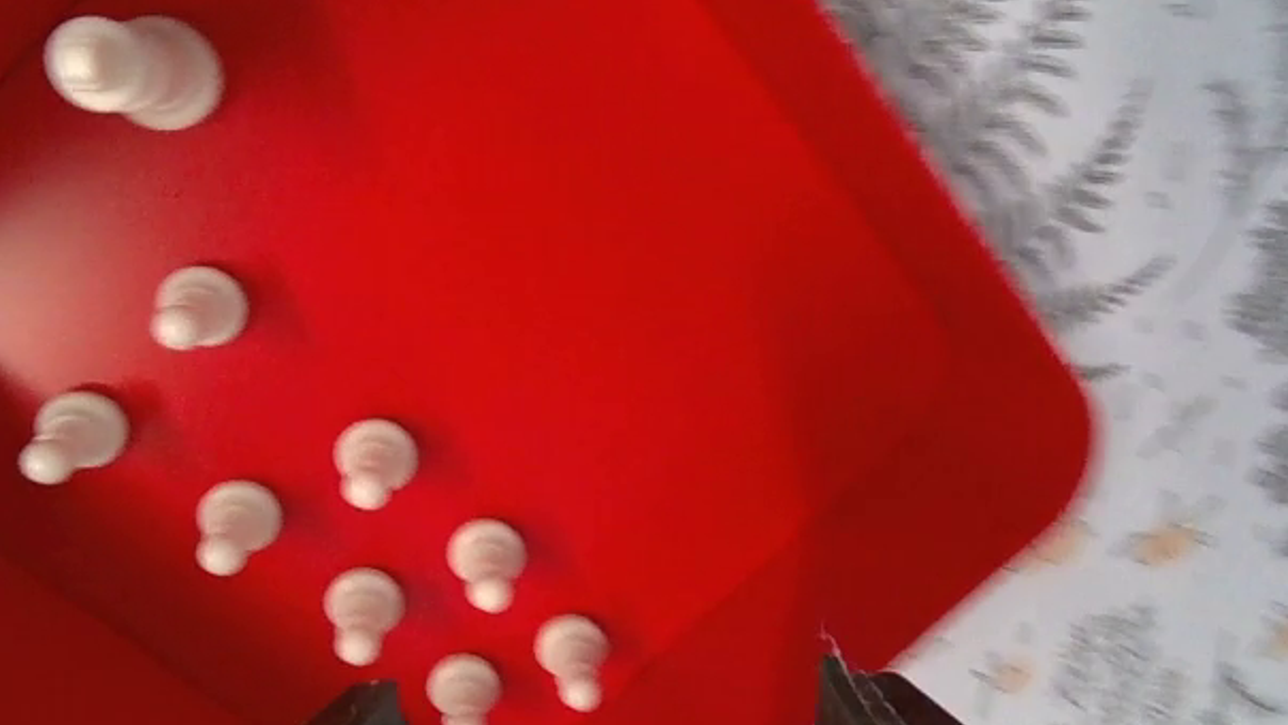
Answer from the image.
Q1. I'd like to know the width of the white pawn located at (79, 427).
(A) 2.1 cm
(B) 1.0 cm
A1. A

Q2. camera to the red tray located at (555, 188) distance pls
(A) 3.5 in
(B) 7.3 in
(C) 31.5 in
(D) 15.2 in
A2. B

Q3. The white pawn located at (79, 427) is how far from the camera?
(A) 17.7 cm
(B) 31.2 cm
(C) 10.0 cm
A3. A

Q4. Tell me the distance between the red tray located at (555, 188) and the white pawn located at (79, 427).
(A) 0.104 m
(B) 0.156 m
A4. A

